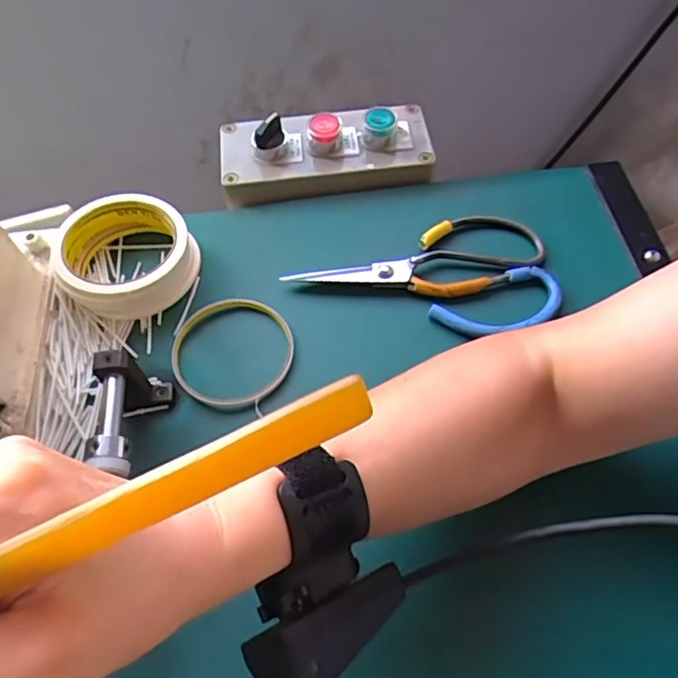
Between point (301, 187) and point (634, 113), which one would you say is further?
point (634, 113)

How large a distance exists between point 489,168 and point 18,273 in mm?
1127

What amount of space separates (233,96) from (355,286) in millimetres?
785

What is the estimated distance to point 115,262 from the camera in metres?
0.439

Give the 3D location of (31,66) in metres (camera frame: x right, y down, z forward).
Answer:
(-0.626, -0.557, 1.153)

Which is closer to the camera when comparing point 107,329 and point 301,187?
point 107,329

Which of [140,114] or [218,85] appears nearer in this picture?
[218,85]

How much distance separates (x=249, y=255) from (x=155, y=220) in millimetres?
77

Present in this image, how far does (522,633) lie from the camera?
0.302 meters

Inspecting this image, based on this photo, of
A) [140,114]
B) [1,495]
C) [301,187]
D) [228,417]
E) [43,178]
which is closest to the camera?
[1,495]

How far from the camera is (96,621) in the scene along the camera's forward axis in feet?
0.509

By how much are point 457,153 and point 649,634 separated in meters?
1.032

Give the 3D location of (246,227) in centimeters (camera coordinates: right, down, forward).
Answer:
(-7.4, -9.0, 45.4)

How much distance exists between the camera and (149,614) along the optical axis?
169mm

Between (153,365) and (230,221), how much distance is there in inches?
5.44

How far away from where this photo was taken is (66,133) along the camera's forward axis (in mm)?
1284

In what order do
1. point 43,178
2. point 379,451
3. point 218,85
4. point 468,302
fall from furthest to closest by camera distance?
point 43,178 > point 218,85 > point 468,302 > point 379,451

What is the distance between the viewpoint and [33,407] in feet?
1.180

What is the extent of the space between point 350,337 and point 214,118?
87.0cm

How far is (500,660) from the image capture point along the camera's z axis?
0.988ft

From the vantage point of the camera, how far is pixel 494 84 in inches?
36.84

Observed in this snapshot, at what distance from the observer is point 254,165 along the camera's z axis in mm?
466

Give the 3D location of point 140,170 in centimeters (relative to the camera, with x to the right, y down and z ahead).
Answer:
(-47.8, -40.6, 136.2)
